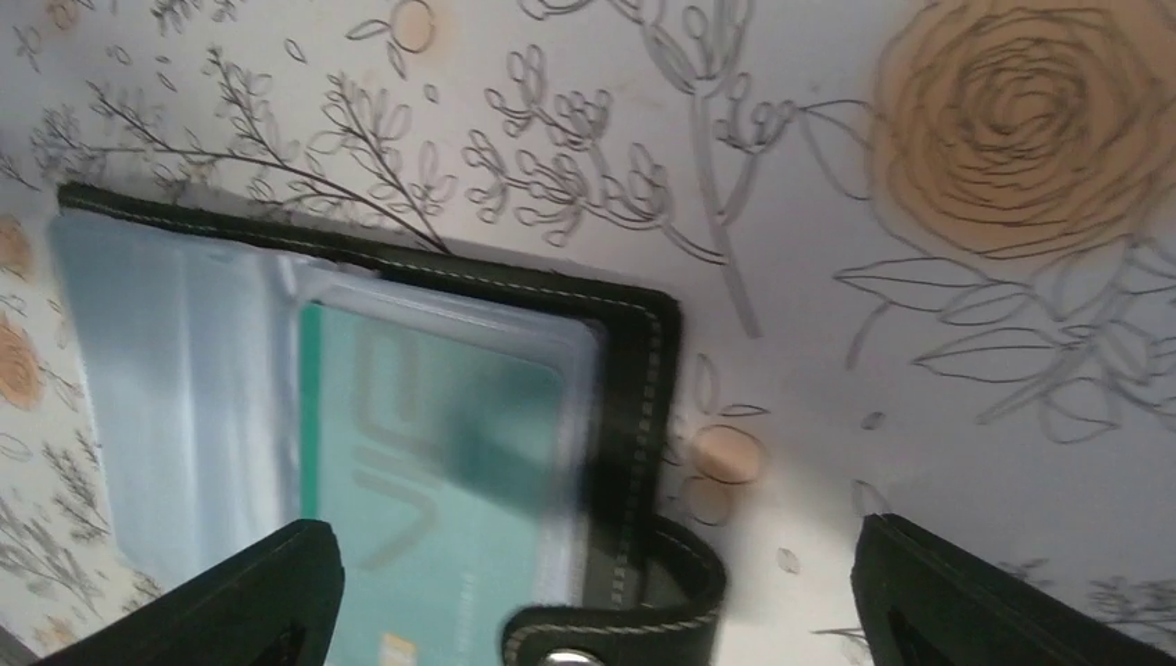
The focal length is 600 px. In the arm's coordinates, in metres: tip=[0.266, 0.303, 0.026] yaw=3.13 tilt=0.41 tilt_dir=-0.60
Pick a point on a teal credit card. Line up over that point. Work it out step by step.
Teal credit card: at (430, 410)
Going straight down, the gripper lands at: (626, 515)
Gap right in the image ≈ -0.037 m
Gap up in the image ≈ 0.017 m
Image right, in the arm's axes = (cos(yaw), sin(yaw)) = (cos(3.13), sin(3.13)) = (-1.000, 0.012)
Image up, in the arm's axes = (-sin(yaw), cos(yaw)) = (-0.012, -1.000)
Move = gap right × image right + gap up × image up = -0.037 × (-1.000, 0.012) + 0.017 × (-0.012, -1.000) = (0.037, -0.017) m
Goal = tip + move = (0.266, 0.303) + (0.037, -0.017) = (0.303, 0.286) m
Distance to move = √(0.037² + (-0.017)²) = 0.041 m
Lined up already (within 0.02 m)? 0.041 ≥ 0.02, so no
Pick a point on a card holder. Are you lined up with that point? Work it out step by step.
Card holder: at (651, 579)
Going straight down, the gripper lands at: (626, 515)
Gap right in the image ≈ 0.004 m
Gap up in the image ≈ -0.014 m
Image right, in the arm's axes = (cos(yaw), sin(yaw)) = (cos(3.13), sin(3.13)) = (-1.000, 0.012)
Image up, in the arm's axes = (-sin(yaw), cos(yaw)) = (-0.012, -1.000)
Move = gap right × image right + gap up × image up = 0.004 × (-1.000, 0.012) + (-0.014) × (-0.012, -1.000) = (-0.004, 0.014) m
Goal = tip + move = (0.266, 0.303) + (-0.004, 0.014) = (0.262, 0.317) m
Distance to move = √((-0.004)² + 0.014²) = 0.015 m
Lined up (within 0.02 m)? 0.015 < 0.02, so yes
